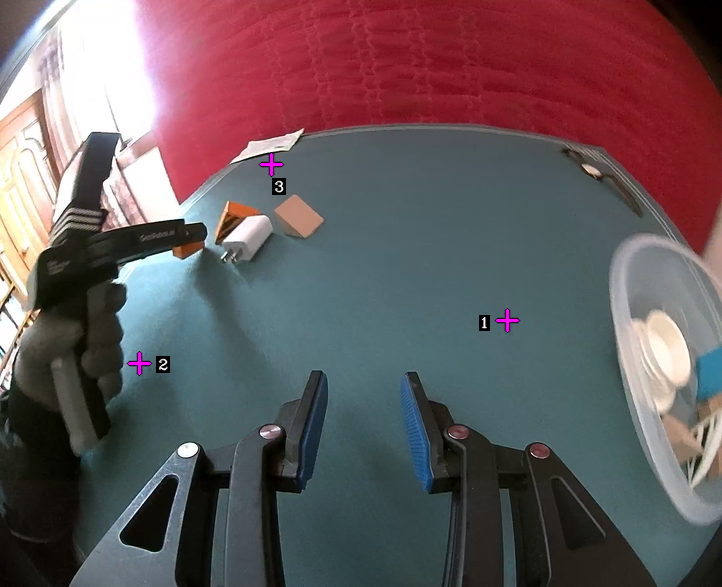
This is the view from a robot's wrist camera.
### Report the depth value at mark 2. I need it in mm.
About 178 mm

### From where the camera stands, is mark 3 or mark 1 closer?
Mark 1

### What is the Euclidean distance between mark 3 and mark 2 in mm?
About 376 mm

